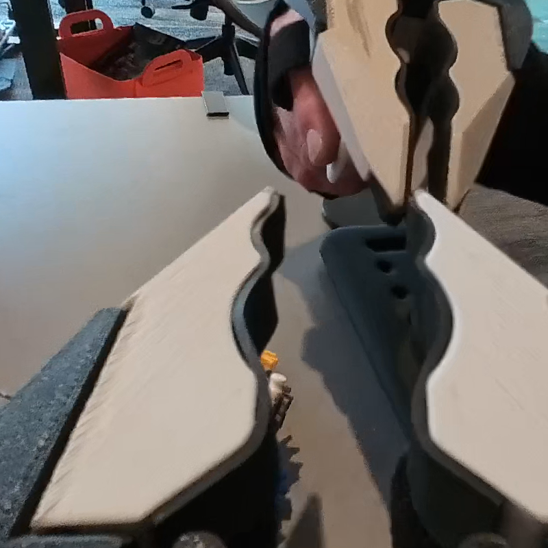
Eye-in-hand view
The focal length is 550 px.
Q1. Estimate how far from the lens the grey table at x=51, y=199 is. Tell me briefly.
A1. Depth: 0.375 m.

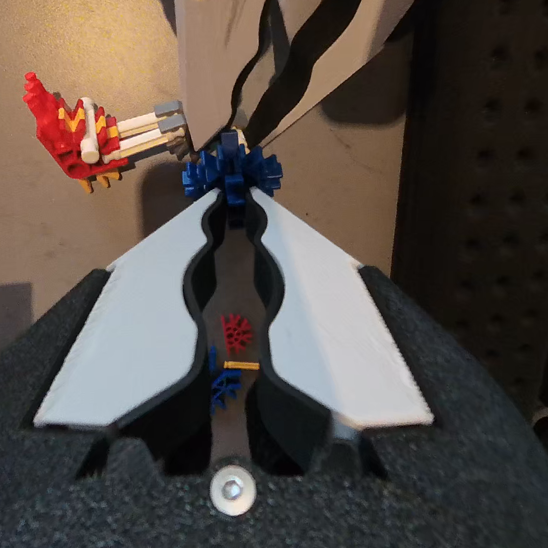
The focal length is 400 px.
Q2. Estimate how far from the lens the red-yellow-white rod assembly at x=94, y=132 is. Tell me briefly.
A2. Depth: 0.134 m.

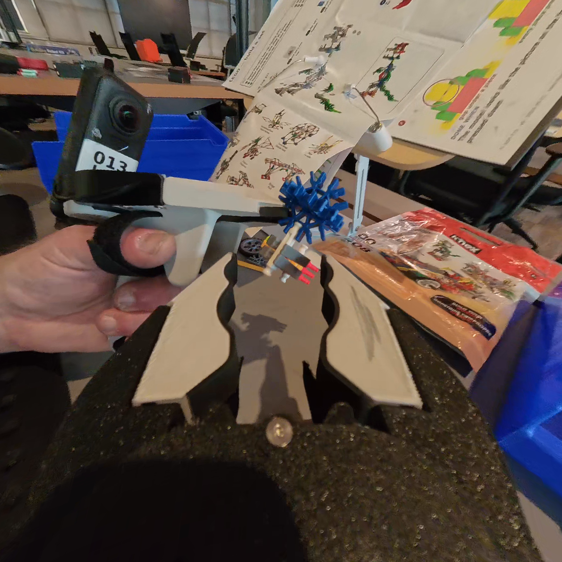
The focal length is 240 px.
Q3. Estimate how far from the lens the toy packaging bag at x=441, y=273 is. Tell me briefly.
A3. Depth: 0.353 m.

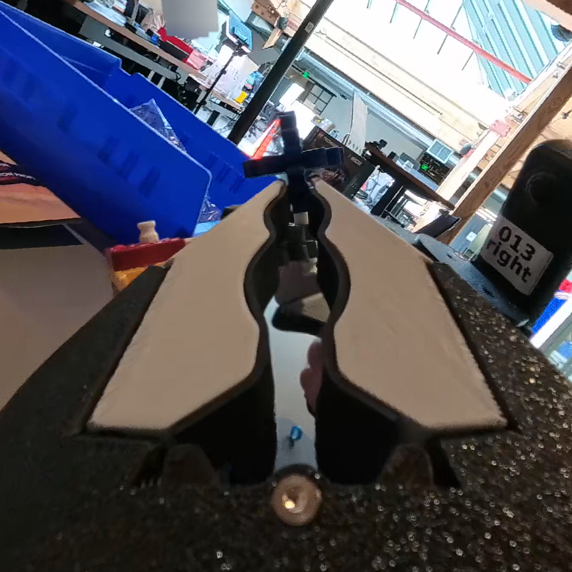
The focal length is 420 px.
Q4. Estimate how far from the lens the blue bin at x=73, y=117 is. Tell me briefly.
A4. Depth: 0.348 m.

